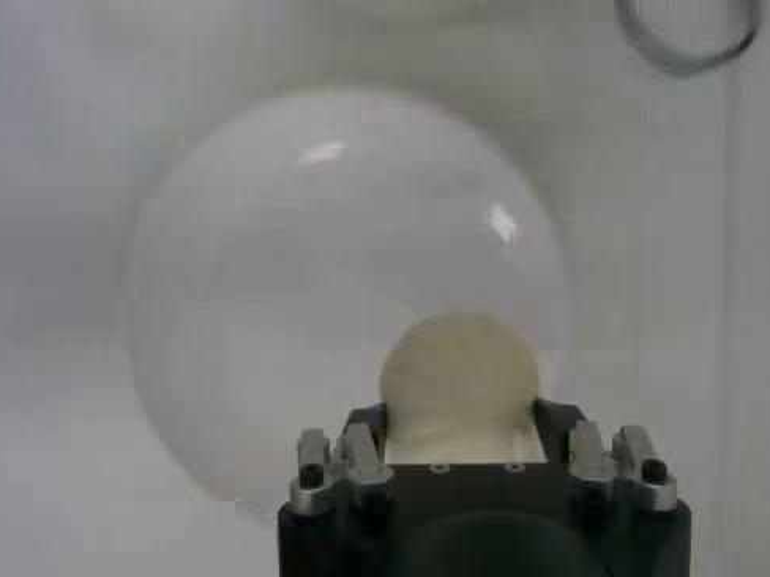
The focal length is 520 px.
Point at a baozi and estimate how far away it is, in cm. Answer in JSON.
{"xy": [458, 380], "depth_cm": 22.0}
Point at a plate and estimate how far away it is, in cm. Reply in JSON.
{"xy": [248, 249], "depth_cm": 35.4}
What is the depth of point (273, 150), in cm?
34.8
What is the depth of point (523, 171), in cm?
41.7
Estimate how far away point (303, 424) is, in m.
0.371
